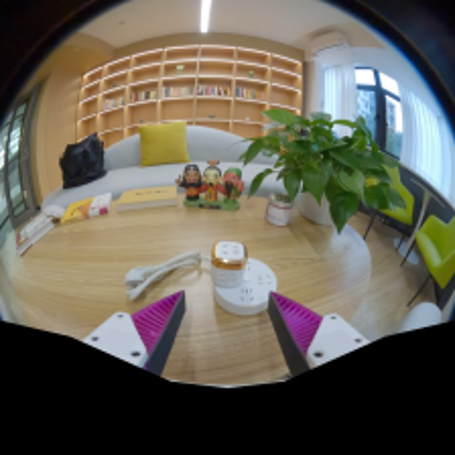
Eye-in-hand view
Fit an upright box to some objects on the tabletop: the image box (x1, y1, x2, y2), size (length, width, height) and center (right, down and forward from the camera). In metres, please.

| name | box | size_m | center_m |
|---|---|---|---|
| white power cord | [124, 250, 209, 301] | [0.156, 0.040, 0.033] | [-0.101, 0.075, 0.279] |

